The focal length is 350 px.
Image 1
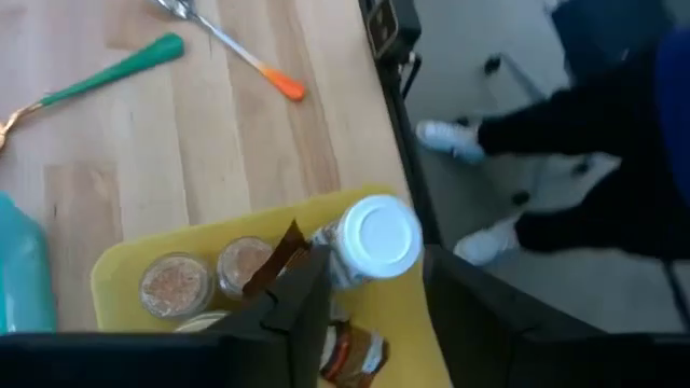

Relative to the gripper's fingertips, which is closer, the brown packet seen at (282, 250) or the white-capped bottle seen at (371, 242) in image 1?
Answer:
the white-capped bottle
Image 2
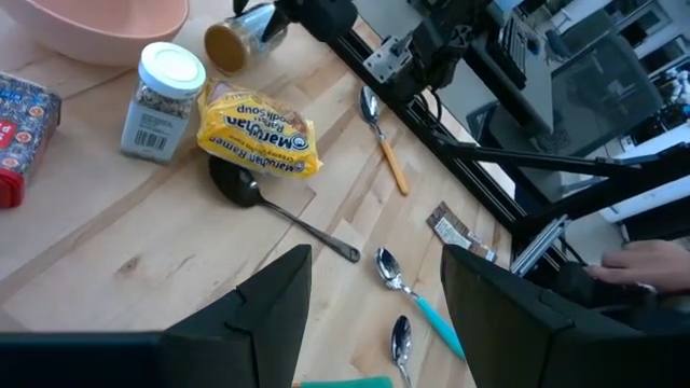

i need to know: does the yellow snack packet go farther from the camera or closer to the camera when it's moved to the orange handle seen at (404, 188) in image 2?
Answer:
farther
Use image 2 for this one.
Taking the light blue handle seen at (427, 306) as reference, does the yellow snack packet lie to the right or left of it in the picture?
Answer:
left
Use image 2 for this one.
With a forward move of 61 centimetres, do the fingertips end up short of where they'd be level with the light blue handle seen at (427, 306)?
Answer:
no
